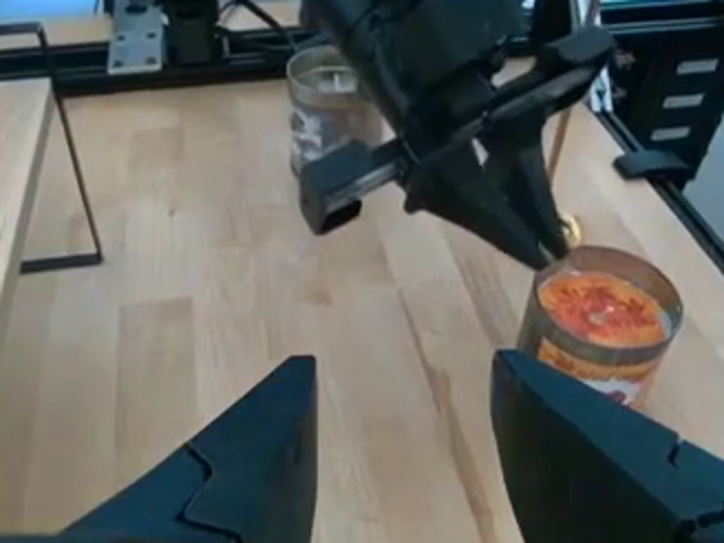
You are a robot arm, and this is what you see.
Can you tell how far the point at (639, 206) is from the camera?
approximately 58.0 cm
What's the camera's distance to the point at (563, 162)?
approximately 62.0 cm
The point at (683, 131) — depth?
approximately 86.1 cm
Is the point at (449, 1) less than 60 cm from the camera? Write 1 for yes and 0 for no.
1
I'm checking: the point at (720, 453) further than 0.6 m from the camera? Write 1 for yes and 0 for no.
0
